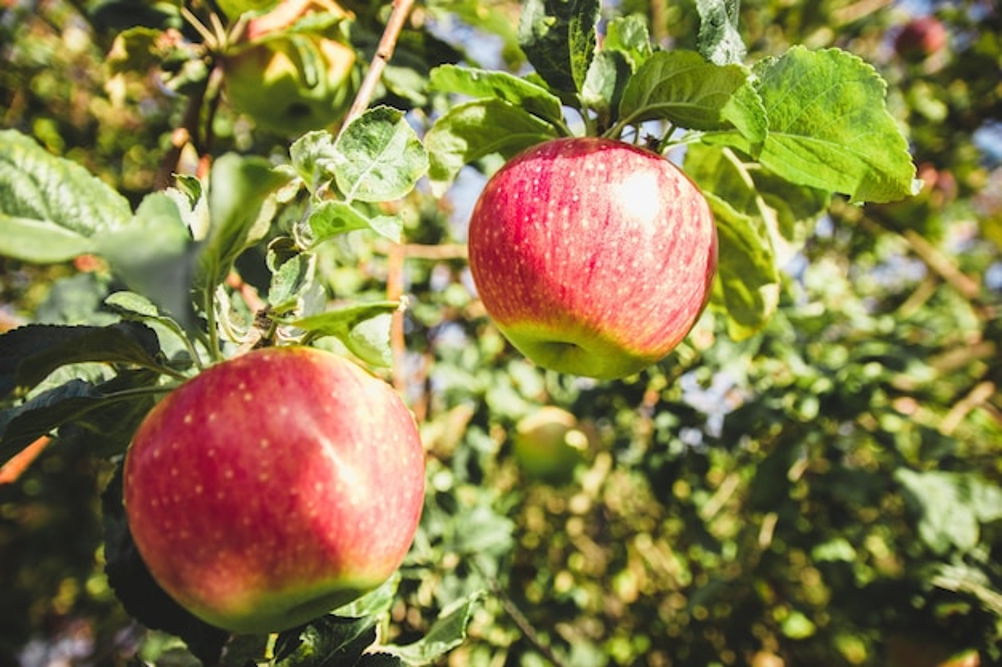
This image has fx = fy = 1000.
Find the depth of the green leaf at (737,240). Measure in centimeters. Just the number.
31.1
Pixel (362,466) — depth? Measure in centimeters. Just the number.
23.4
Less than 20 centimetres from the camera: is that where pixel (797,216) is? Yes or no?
No.
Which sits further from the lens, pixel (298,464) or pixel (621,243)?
pixel (621,243)
